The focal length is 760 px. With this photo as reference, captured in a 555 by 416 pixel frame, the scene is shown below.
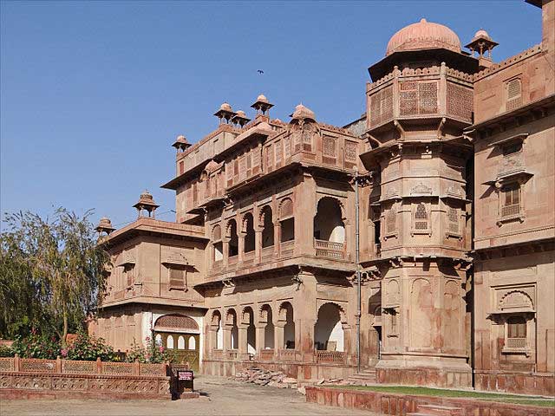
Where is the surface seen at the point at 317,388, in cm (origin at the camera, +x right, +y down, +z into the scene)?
(130, 584, 2461)

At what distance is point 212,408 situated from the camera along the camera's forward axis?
22156 mm

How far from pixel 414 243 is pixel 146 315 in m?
18.5

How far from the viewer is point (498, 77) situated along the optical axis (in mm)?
26750

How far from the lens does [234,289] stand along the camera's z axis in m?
39.8

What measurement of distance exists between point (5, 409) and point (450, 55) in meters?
19.8

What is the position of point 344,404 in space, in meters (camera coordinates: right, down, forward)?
(2.01, 5.89, 22.83)

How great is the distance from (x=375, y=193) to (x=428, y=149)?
604 cm

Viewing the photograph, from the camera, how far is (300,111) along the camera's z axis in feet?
112

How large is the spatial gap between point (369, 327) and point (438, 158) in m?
9.01

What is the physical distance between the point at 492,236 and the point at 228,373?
715 inches

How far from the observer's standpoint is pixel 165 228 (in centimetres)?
4244

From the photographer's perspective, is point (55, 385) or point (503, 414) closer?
point (503, 414)

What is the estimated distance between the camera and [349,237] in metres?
35.2

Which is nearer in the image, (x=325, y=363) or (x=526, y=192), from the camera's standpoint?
(x=526, y=192)

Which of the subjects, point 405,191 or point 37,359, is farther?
point 405,191

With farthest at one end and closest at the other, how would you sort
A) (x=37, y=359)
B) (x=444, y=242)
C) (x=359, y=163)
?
1. (x=359, y=163)
2. (x=444, y=242)
3. (x=37, y=359)

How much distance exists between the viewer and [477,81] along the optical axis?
2792 centimetres

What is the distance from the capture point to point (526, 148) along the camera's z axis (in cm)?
2489

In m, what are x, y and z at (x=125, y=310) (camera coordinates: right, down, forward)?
(-8.70, 5.87, 43.53)

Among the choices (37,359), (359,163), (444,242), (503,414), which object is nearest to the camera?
(503,414)

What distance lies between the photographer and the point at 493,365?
83.2 ft

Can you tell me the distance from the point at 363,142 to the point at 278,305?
28.4 ft
